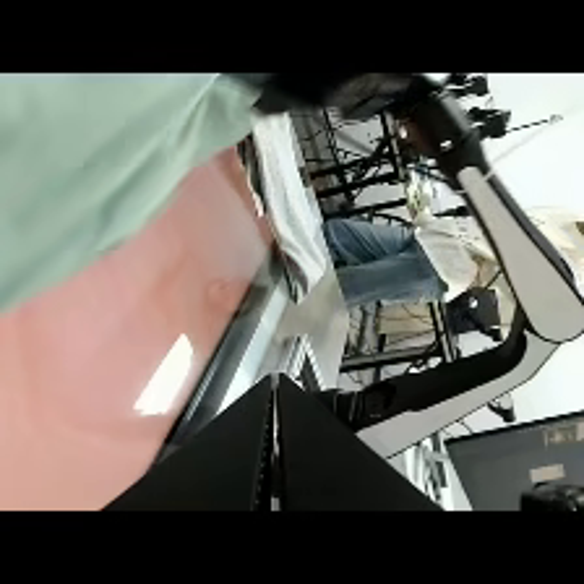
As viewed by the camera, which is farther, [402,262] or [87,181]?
[402,262]

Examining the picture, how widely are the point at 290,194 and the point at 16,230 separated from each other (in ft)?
2.045

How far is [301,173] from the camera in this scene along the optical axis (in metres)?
1.134

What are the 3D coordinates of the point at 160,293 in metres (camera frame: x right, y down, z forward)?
(-0.112, -0.009, 0.626)

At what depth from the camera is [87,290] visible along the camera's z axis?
1.671ft

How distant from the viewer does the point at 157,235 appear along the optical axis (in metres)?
0.634

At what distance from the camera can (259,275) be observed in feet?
2.942

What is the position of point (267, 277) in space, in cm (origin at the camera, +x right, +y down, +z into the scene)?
(-0.7, -3.6, 92.5)

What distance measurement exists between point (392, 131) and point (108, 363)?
96.69 inches

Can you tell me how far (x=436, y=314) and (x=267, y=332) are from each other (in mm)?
2448

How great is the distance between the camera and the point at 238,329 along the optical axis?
2.620 feet

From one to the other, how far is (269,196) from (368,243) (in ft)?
5.203

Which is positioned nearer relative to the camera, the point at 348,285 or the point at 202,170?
the point at 202,170

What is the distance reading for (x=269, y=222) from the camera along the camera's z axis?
3.132ft

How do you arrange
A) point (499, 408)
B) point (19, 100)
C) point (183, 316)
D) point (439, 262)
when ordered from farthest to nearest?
point (499, 408) > point (439, 262) > point (183, 316) > point (19, 100)

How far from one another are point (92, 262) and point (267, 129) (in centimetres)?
50.0

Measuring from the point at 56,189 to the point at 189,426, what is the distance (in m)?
0.283

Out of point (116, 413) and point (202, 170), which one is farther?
point (202, 170)

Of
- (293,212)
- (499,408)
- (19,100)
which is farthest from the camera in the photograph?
(499,408)

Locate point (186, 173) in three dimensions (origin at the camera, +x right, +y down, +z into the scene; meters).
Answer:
(-0.098, -0.148, 0.719)

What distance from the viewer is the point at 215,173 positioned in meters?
0.800

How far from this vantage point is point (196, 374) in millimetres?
680

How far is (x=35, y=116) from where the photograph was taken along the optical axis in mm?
461
